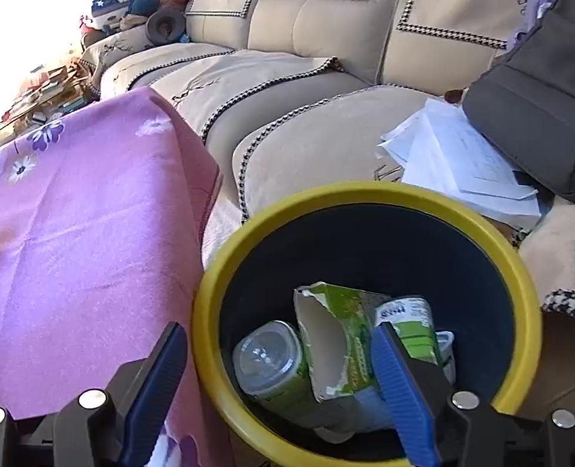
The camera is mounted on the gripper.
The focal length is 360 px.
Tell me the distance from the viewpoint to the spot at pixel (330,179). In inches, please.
around 26.2 inches
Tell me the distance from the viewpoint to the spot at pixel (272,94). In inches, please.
around 37.4 inches
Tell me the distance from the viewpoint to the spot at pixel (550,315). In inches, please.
around 11.1 inches
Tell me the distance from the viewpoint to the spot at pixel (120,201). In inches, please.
around 10.2 inches
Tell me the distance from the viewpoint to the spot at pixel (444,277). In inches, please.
around 11.6 inches
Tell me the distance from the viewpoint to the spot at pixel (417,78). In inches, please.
around 37.0 inches
